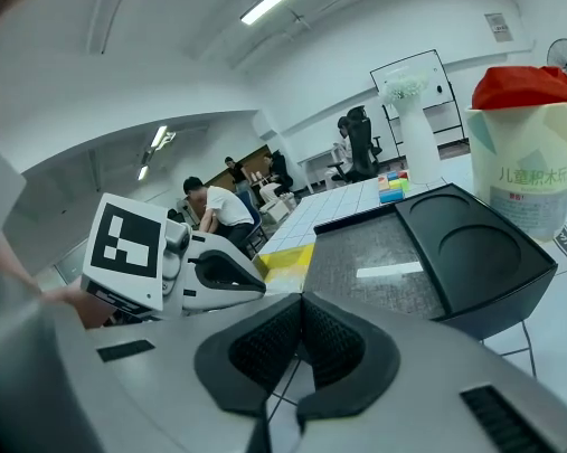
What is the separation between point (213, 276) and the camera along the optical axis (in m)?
0.22

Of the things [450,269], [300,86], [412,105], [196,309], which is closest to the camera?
[450,269]

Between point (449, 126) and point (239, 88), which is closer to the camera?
point (449, 126)

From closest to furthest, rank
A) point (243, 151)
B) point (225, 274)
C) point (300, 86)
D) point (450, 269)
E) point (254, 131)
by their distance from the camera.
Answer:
point (450, 269)
point (225, 274)
point (300, 86)
point (254, 131)
point (243, 151)

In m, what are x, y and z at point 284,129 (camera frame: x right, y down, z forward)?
(-0.013, -2.074, 3.267)

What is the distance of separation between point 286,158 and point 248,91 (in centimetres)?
173.0

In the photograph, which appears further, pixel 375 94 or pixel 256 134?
pixel 256 134

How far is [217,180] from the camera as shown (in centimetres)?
432.3

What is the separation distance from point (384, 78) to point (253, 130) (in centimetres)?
285.1

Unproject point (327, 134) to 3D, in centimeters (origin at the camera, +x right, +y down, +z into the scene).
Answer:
(83.4, -180.4, 295.0)

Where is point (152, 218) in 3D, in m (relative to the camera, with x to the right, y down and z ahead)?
(-0.120, -0.005, 0.137)

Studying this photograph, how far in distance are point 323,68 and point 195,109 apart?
2.33 m

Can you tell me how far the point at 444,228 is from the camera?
0.14 meters

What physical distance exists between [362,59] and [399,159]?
191.4cm

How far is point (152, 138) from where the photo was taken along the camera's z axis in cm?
322.2

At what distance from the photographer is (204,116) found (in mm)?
2358

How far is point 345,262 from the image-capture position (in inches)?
8.40

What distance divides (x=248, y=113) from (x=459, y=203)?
3951 millimetres

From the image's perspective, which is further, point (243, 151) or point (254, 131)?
point (243, 151)

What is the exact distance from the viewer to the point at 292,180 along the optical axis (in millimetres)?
3631

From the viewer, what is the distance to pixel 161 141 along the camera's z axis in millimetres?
3563

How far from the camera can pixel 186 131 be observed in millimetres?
3759

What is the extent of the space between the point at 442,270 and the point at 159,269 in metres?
0.25
